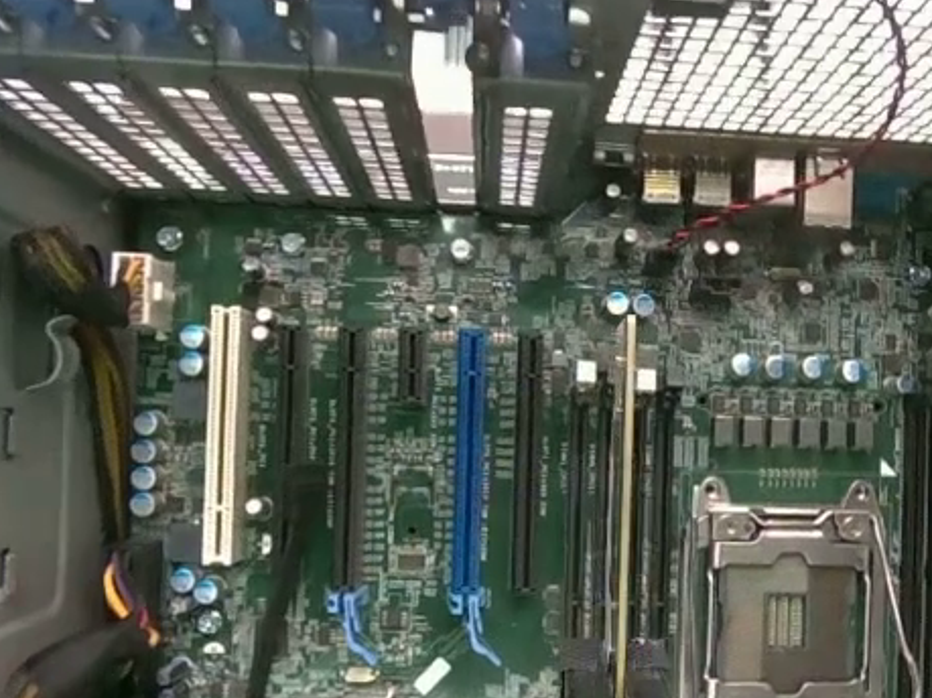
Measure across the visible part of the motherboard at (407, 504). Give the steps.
Physical size ≈ 27.2 cm
Opposite edges: (137, 517), (897, 481)
Size in the image = √((897 - 137)² + (517 - 481)²) = 761 px
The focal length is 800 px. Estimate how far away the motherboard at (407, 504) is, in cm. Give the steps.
Distance = focal length × physical size / size in the image = 800 × 27.2 / 761 = 28.6 cm
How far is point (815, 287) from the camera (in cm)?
29.8
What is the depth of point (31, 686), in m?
0.20
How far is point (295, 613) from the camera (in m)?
0.28
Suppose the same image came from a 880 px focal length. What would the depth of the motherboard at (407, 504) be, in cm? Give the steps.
Distance = focal length × physical size / size in the image = 880 × 27.2 / 761 = 31.5 cm
